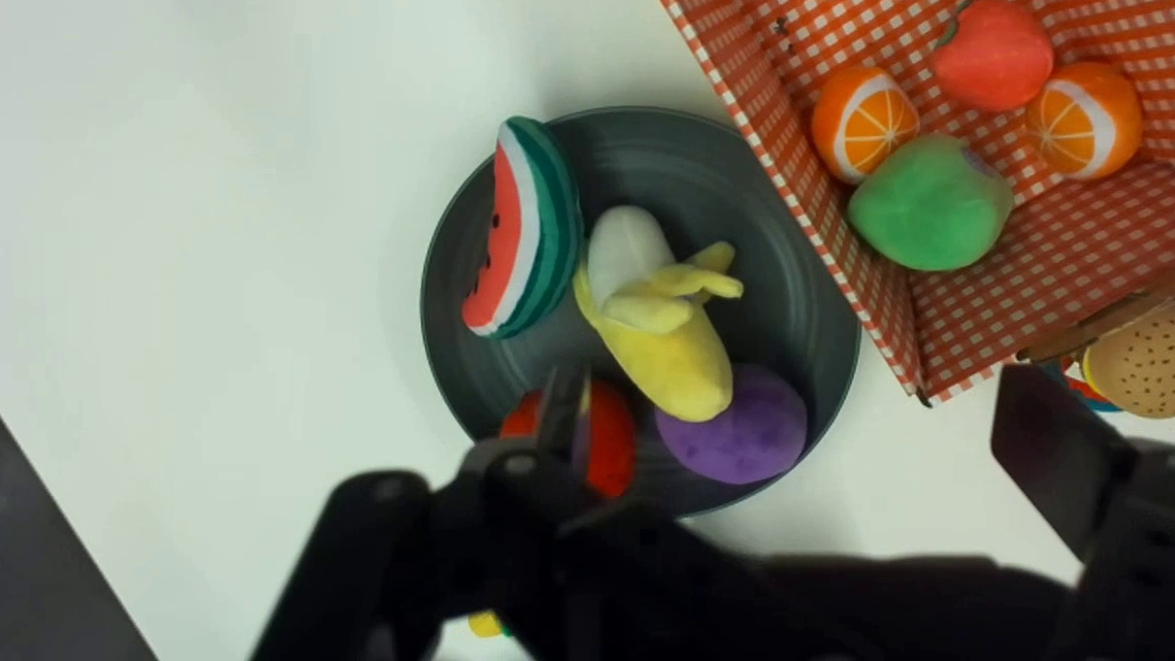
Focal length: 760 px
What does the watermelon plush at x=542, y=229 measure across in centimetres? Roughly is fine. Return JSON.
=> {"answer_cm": 5}
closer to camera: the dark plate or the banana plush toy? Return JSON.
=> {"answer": "banana plush toy"}
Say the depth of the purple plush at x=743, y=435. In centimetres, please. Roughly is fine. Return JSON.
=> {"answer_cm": 41}
